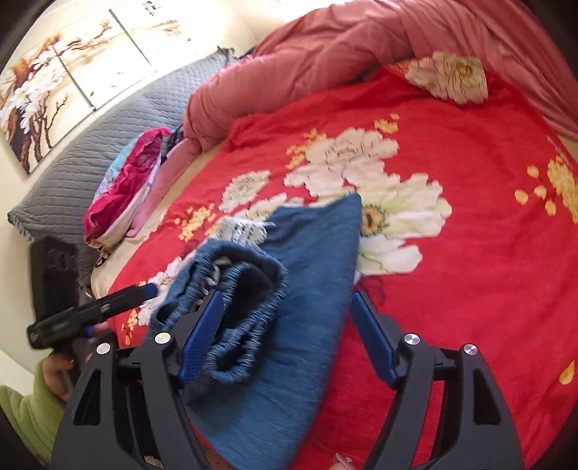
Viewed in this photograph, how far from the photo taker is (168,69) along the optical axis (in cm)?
123.7

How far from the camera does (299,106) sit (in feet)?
1.549

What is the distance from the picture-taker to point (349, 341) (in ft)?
0.444

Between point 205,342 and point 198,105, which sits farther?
point 198,105

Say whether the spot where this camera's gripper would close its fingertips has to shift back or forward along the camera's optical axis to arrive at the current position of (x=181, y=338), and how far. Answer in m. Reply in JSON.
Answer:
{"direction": "back", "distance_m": 0.054}

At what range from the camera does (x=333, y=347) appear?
0.124 meters

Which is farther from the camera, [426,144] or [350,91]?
[350,91]

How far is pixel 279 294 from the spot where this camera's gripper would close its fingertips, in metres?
0.025

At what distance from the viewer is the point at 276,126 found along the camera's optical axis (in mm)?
510

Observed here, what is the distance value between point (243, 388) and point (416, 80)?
0.502 m

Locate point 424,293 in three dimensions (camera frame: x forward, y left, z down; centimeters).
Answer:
(13.2, -9.7, 3.9)

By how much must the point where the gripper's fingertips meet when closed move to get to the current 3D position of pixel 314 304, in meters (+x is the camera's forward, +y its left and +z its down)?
(0.016, -0.017, 0.009)

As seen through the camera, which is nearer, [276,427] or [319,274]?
[276,427]

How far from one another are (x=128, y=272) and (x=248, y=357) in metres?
0.445

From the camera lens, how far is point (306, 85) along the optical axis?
1.512 feet

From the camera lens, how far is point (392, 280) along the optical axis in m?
0.152

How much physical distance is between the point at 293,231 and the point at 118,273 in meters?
0.586

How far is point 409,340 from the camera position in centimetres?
6.9

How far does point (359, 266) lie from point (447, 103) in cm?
33.2

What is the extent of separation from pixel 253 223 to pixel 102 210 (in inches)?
28.44

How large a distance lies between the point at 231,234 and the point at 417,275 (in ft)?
0.625

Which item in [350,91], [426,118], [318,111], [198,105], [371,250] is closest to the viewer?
[371,250]

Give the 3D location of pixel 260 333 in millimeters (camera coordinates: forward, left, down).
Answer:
(138, 18, 64)

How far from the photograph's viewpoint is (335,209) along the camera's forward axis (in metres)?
0.196

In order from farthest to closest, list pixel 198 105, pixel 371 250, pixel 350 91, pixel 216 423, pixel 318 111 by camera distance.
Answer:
pixel 198 105
pixel 318 111
pixel 350 91
pixel 371 250
pixel 216 423

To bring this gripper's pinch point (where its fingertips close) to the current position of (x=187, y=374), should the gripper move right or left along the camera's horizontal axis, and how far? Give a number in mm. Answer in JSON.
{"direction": "left", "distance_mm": 36}

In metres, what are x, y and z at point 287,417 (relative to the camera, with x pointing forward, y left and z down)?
(0.102, 0.000, 0.108)
